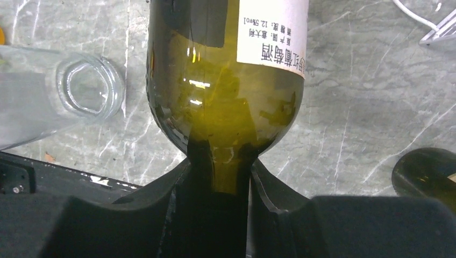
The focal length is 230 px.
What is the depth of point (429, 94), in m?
0.251
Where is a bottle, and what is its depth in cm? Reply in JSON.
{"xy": [227, 51], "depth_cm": 9.0}
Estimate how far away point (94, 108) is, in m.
0.321
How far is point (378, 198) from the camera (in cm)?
3.4
